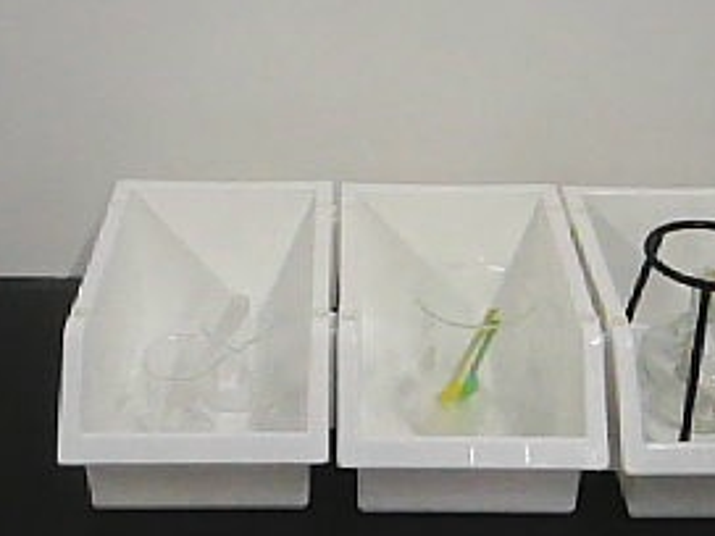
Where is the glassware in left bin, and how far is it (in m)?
(222, 379), 0.879 m
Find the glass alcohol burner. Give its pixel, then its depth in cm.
(668, 306), 93.9 cm
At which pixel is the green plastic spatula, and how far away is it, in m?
(471, 387), 0.847 m
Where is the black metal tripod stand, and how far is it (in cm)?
(653, 237), 90.9 cm
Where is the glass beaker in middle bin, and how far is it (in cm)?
(469, 313), 92.9 cm
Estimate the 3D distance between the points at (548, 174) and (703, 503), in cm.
29.3
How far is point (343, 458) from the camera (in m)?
0.739
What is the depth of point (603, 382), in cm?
74.3
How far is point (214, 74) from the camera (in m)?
0.949
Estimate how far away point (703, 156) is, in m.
0.969
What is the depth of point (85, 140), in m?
0.966
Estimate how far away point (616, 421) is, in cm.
73.8
